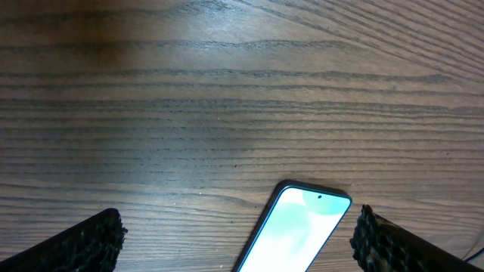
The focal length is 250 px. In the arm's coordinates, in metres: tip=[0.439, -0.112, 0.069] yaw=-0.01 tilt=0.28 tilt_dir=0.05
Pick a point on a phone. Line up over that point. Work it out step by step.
Phone: at (306, 207)
Where the gripper would land: (209, 140)
Gap right in the image ≈ 0.077 m
Gap up in the image ≈ -0.067 m
Image right, in the arm's axes = (cos(yaw), sin(yaw)) = (cos(-0.01), sin(-0.01)) = (1.000, -0.010)
Image up, in the arm's axes = (-sin(yaw), cos(yaw)) = (0.010, 1.000)
Move = gap right × image right + gap up × image up = 0.077 × (1.000, -0.010) + (-0.067) × (0.010, 1.000) = (0.076, -0.068) m
Goal = tip + move = (0.439, -0.112) + (0.076, -0.068) = (0.515, -0.180) m
Length of the move = √(0.076² + (-0.068)²) = 0.102 m
Lined up before moving (within 0.02 m)? 0.102 ≥ 0.02, so no
